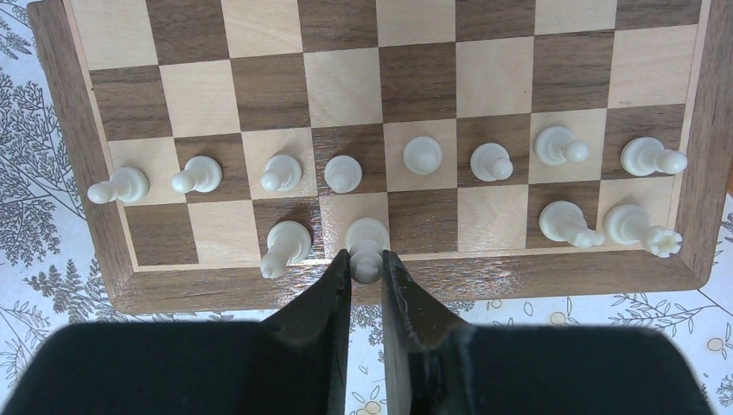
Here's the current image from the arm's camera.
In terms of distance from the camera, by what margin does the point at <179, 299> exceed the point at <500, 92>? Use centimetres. Depth difference is 3.3 centimeters.
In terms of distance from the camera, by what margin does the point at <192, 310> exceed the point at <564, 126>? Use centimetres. Depth difference is 3.3 centimeters.
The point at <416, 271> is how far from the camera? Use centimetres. I'd say 17.5 centimeters.
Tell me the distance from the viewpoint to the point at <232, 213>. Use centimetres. The depth is 17.1 centimeters.
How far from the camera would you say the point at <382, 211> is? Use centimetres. Depth: 16.8 centimeters.
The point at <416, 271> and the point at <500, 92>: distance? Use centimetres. They're about 8.6 centimeters apart.
